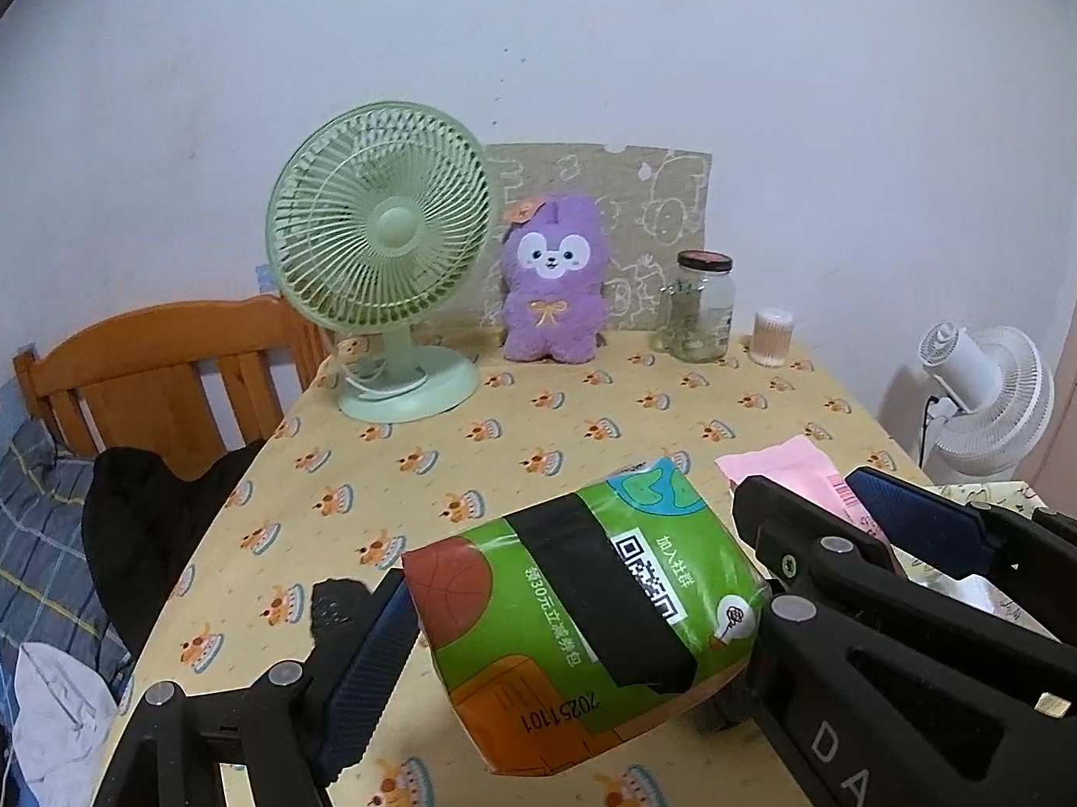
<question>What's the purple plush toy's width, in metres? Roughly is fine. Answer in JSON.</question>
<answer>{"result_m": 0.13}</answer>
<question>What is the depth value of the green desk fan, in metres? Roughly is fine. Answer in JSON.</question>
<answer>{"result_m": 0.34}</answer>
